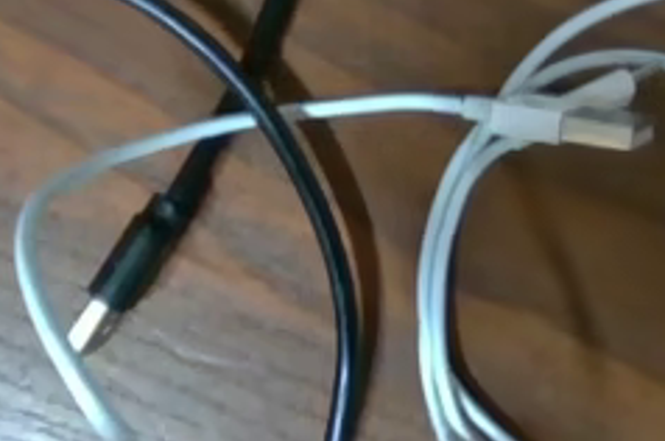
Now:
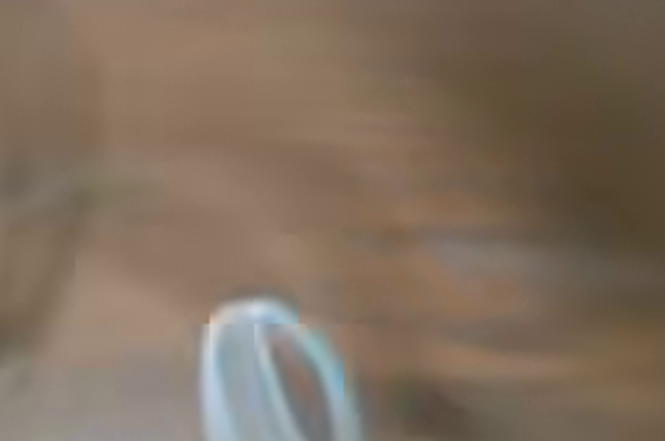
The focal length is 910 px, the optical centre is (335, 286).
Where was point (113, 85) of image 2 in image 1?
out of view
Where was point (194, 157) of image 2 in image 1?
[458, 64]
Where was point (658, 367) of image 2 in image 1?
out of view
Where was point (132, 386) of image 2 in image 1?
[268, 408]
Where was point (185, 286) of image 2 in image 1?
[391, 273]
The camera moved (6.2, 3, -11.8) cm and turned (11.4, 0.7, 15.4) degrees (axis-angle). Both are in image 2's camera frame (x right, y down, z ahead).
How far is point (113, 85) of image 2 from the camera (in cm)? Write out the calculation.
Same point in image 1: out of view, so can't triangulate
Estimated depth ≈ 30.7 cm
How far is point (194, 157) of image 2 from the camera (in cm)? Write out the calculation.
Same point in image 1: (458, 64)
Lens distortion: small
With the camera's turn undone = (458, 64) rotated by (-11.4, -0.7, -15.4) degrees = (406, 225)
Disparity in x = 406 − 194 = 212 px
Pixels from centre = 406 − 335 = 71 px
Depth = (focal length × move right − pixels from centre × move ahead) ÷ disparity = (910 × 6.2 − 71 × (-11.8)) ÷ 212 = (5642 − (-837.8)) ÷ 212 = 6479.8 ÷ 212 = 30.6 cm
